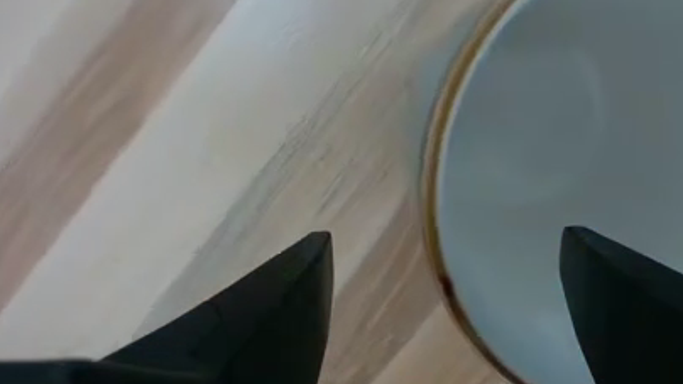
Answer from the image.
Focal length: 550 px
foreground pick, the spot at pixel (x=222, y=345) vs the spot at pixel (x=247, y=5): spot at pixel (x=222, y=345)
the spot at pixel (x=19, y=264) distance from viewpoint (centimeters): 22
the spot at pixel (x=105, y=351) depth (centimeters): 23
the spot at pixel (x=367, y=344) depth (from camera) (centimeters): 23
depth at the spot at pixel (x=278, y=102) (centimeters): 20
